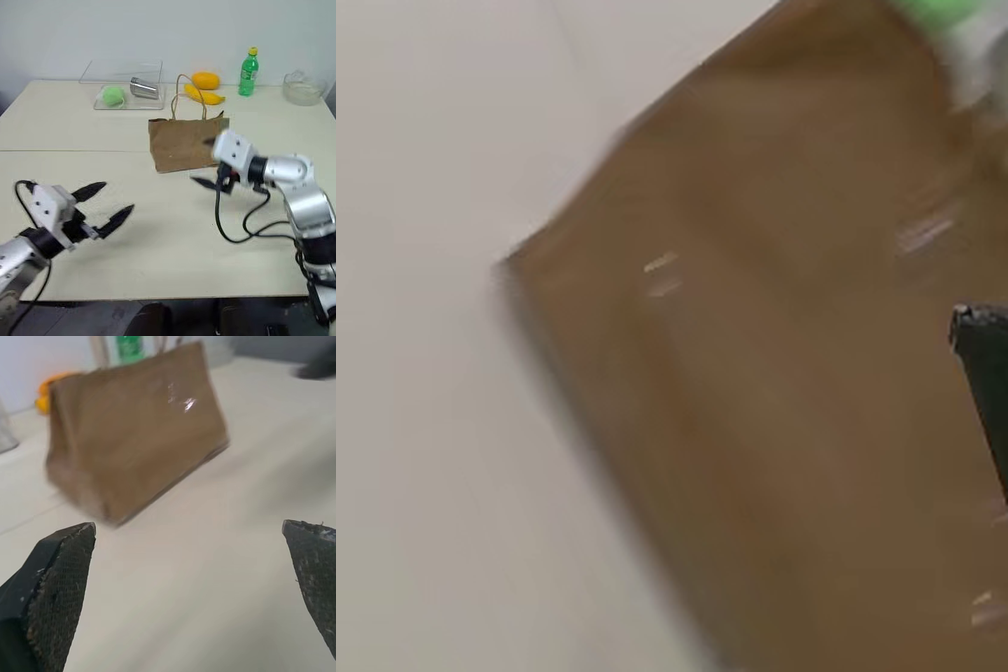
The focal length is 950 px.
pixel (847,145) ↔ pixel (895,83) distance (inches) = 0.7
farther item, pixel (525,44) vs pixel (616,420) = pixel (525,44)
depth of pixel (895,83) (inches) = 9.3
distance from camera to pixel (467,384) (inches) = 10.6
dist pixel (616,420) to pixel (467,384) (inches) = 1.7
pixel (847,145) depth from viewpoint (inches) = 9.5
